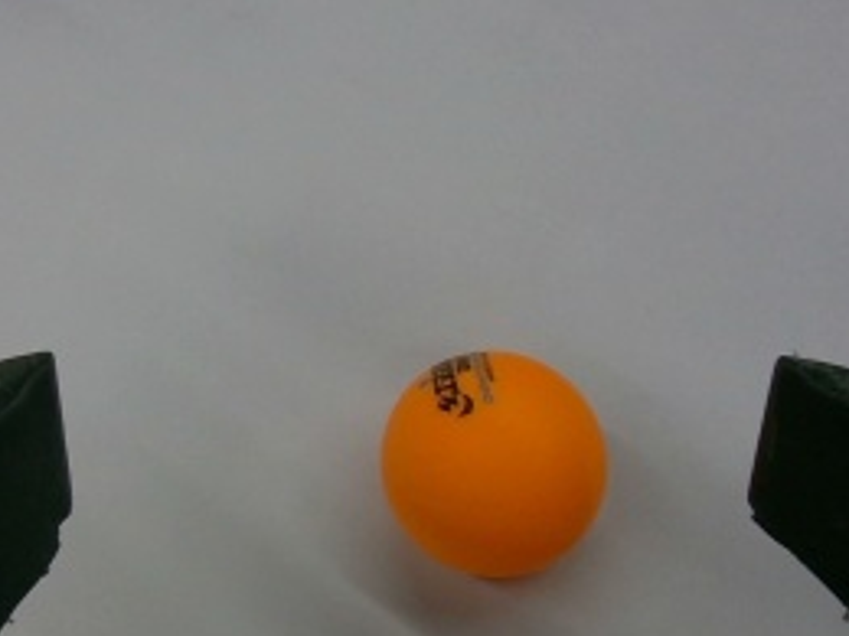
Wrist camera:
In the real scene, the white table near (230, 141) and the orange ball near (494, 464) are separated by 13 cm, point to point.
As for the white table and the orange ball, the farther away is the white table.
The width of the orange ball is 4 cm.
